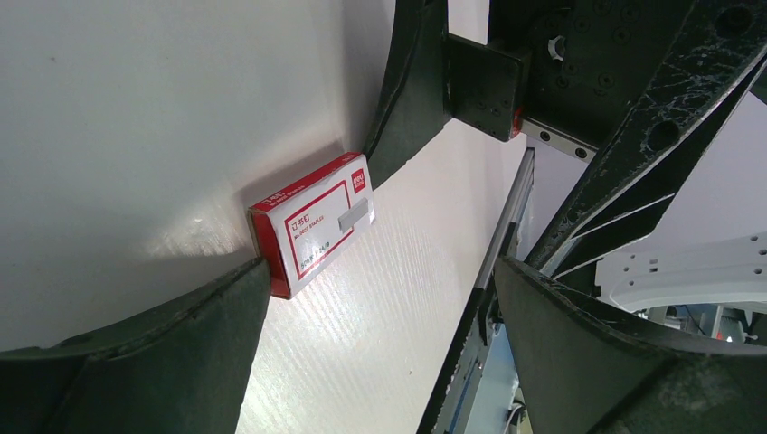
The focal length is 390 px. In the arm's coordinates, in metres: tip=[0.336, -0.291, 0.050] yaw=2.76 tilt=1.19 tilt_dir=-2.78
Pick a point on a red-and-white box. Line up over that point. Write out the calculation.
Red-and-white box: at (312, 217)
Spot straight below the gripper: (316, 255)
Gap right in the image ~ -0.002 m
Gap up in the image ~ 0.016 m
Image right, in the arm's axes = (cos(yaw), sin(yaw)) = (cos(2.76), sin(2.76)) = (-0.928, 0.372)
Image up, in the arm's axes = (-sin(yaw), cos(yaw)) = (-0.372, -0.928)
Move = gap right * image right + gap up * image up = -0.002 * (-0.928, 0.372) + 0.016 * (-0.372, -0.928) = (-0.004, -0.016) m
New position = tip + move = (0.336, -0.291) + (-0.004, -0.016) = (0.332, -0.307) m
Length of the move = sqrt((-0.004)**2 + (-0.016)**2) = 0.016 m
Lined up before moving (within 0.02 m)? 0.016 < 0.02, so yes
